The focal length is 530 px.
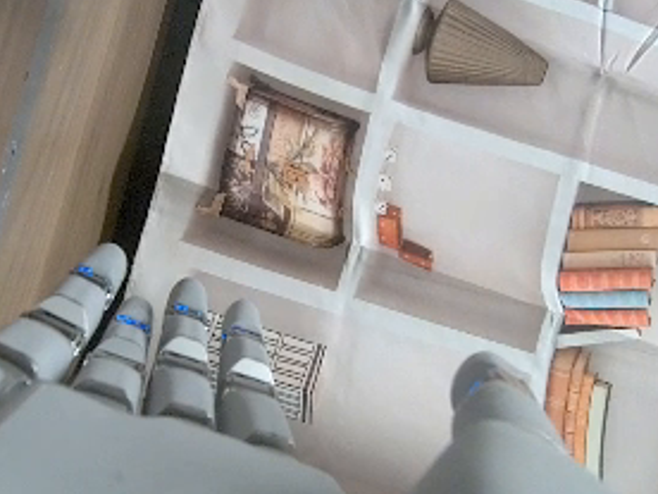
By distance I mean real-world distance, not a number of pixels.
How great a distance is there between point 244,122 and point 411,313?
0.732ft

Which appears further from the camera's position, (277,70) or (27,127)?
(277,70)

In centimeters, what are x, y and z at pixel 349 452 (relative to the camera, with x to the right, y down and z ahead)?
(1.6, 17.0, 46.4)

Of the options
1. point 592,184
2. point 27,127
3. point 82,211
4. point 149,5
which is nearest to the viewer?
point 27,127

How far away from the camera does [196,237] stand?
1.468ft

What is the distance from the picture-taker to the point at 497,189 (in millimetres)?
550

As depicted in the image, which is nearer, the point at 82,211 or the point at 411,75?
the point at 82,211

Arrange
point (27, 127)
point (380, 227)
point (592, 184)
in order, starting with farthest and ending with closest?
point (592, 184), point (380, 227), point (27, 127)

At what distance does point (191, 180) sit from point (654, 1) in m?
0.508

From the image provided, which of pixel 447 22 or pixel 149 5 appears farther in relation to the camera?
pixel 447 22

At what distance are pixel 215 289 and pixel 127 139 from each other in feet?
0.479

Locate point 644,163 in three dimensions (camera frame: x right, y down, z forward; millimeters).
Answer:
(314, -75, 585)

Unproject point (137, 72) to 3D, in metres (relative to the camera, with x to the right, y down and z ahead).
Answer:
(-0.166, -0.137, 0.447)

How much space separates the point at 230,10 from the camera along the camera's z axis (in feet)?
1.645

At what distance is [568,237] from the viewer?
56.0cm

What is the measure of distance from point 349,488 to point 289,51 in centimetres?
37.9

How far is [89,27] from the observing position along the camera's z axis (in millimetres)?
317

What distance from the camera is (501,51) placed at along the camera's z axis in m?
0.559

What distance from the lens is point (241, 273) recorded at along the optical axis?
0.456 meters

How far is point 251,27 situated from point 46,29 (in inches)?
10.69

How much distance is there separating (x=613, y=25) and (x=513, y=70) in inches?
4.68

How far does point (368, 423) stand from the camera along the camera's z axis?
1.543 feet

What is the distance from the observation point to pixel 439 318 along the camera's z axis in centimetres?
50.4
